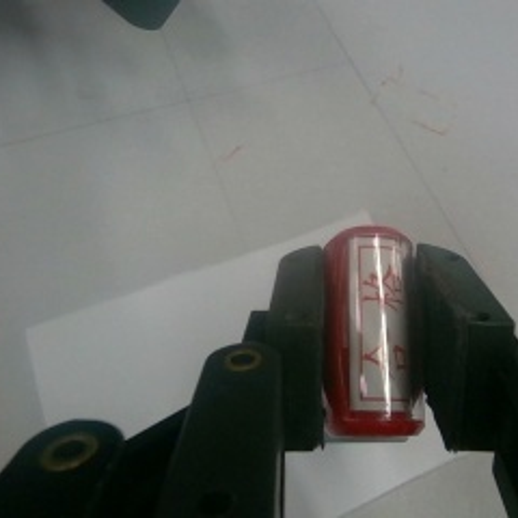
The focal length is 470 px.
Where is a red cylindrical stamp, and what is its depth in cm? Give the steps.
Position in the image: (374, 398)
Opposite edges: (373, 227), (373, 437)
Size in pixels = 437 - 227 = 210 px
True size: about 4.1 cm
Depth = focal length * true size / size in pixels = 470 * 4.1 / 210 = 9.2 cm
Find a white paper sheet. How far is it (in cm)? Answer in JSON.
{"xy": [119, 352], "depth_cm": 17.8}
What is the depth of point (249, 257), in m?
0.201
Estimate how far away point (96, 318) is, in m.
0.184
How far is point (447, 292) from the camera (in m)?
0.082
